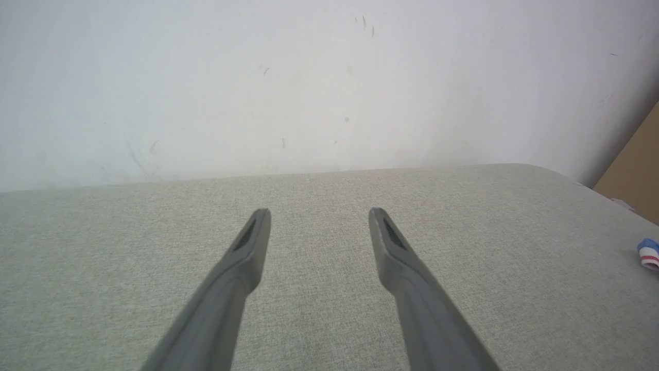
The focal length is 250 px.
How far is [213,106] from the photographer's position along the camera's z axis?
432 mm

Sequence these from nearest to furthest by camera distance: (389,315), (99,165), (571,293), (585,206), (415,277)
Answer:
(415,277), (389,315), (571,293), (585,206), (99,165)

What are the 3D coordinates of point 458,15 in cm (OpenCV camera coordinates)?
(24.3, -30.6, 46.0)

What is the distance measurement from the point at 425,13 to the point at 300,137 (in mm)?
319

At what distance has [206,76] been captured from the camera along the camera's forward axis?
40.7 cm

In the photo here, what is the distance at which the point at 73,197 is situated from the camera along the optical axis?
292mm

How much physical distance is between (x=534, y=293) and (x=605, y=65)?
0.778 meters

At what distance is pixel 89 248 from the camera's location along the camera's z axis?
0.220m

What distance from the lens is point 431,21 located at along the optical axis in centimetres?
45.6

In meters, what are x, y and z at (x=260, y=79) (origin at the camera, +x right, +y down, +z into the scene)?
(-0.115, -0.170, 0.431)

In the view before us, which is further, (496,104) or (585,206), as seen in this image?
(496,104)

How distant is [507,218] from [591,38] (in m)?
0.618

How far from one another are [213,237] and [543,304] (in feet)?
0.946

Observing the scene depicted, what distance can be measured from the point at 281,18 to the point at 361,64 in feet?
0.515

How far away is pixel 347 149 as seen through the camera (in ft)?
1.757

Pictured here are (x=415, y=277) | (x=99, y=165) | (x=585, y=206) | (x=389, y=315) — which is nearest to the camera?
(x=415, y=277)

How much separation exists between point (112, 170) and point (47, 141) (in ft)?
0.330

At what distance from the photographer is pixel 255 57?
16.25 inches

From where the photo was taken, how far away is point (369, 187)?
34.5cm

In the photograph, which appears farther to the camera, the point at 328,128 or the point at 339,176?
the point at 328,128

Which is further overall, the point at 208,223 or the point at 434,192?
the point at 434,192

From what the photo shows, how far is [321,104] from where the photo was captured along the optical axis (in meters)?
0.478

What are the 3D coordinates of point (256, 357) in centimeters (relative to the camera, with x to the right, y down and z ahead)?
(-4.4, 11.1, 15.4)
